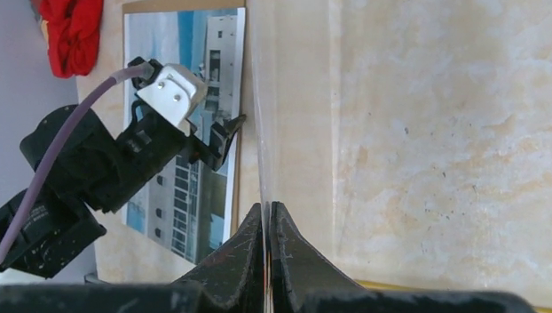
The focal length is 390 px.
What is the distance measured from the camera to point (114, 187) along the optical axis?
0.398m

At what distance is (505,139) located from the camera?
334mm

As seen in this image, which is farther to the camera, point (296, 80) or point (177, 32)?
point (177, 32)

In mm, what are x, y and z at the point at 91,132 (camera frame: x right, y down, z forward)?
(-173, -22, 360)

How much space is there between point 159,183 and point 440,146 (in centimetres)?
47.5

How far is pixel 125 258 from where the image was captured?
0.780 meters

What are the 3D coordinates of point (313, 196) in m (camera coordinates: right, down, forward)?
(0.046, 0.049, 0.470)

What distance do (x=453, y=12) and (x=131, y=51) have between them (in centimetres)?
54.3

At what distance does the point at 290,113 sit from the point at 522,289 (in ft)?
0.992

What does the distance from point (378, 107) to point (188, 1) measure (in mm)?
345

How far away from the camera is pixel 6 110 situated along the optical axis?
786 mm

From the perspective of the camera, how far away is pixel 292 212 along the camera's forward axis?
1.610 ft

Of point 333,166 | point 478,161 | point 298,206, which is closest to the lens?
point 478,161

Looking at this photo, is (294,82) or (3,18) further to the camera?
(3,18)

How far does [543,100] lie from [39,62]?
3.010 ft

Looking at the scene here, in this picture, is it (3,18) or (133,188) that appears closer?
(133,188)

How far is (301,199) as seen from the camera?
0.482 metres

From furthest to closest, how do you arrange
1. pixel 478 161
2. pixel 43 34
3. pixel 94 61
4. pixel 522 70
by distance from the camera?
pixel 43 34
pixel 94 61
pixel 478 161
pixel 522 70

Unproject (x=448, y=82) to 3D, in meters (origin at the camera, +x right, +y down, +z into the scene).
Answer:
(0.163, -0.070, 0.359)

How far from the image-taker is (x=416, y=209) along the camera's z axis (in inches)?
15.42

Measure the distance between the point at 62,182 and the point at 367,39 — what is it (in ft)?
1.118

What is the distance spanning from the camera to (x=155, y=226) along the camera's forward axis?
692 mm

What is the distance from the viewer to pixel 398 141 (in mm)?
397
